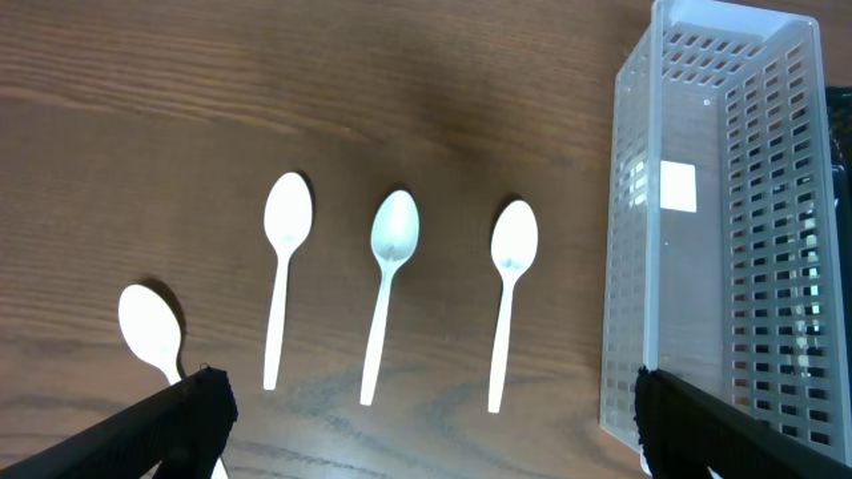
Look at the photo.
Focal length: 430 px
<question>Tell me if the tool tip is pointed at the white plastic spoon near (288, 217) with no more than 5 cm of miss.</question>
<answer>No.</answer>
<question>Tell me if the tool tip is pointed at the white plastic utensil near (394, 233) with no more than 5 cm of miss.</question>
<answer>No.</answer>
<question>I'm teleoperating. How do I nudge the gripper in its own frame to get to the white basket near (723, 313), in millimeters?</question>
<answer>In the end effector's own frame, reaching the white basket near (723, 313) takes a move of 248 mm to the right, 142 mm down and 227 mm forward.</answer>
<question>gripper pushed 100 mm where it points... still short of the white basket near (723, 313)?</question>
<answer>Yes.</answer>
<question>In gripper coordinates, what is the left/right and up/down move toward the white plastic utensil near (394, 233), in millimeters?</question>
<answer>Shift 27 mm to the left and 75 mm down.</answer>
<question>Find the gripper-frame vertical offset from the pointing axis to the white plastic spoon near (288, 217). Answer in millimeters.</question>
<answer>The up/down move of the end effector in its own frame that lines it up with the white plastic spoon near (288, 217) is 63 mm down.</answer>
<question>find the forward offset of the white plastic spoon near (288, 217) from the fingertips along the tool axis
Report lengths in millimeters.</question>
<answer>I'd say 246 mm.</answer>
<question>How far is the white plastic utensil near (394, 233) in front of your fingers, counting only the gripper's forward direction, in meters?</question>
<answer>That'd be 0.242 m.</answer>
